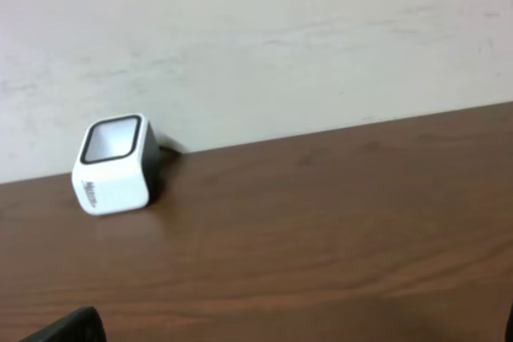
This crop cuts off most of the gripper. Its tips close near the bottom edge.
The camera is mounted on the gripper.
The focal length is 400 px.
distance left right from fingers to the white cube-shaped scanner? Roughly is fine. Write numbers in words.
Eight inches to the left
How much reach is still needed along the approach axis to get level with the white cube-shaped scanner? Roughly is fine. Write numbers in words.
Fourteen inches
